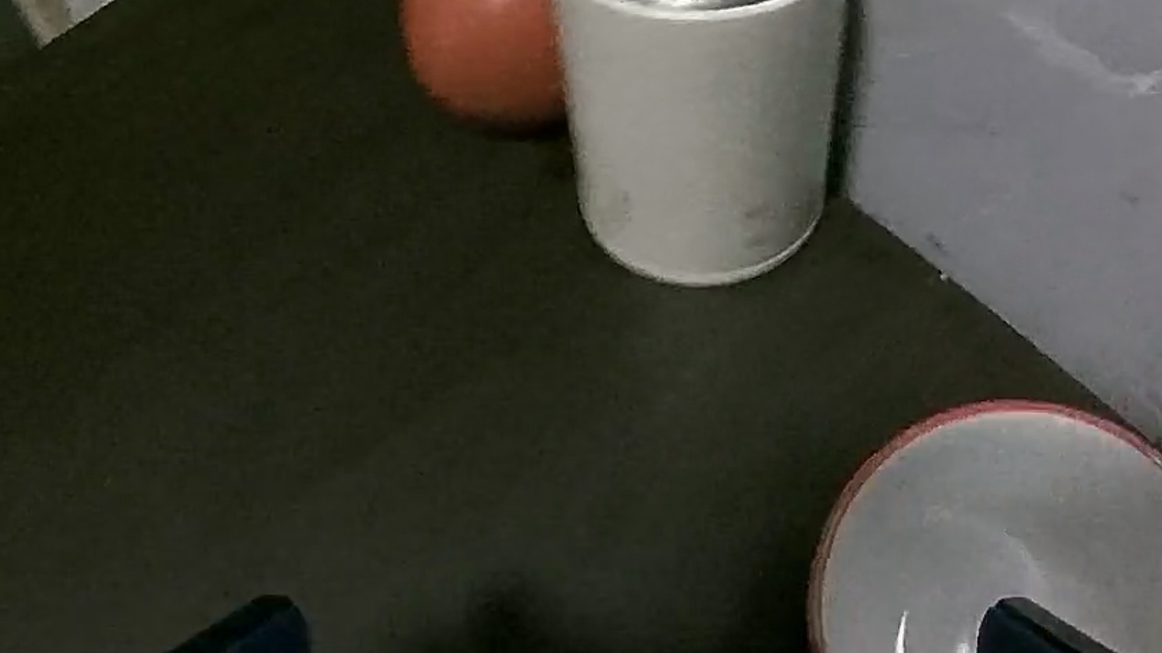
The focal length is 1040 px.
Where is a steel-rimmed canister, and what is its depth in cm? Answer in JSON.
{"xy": [703, 70], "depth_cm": 22.6}
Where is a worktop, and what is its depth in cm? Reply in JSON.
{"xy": [214, 307], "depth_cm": 28.2}
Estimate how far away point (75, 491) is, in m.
0.252
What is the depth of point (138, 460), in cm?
25.6
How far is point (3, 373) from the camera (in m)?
0.273
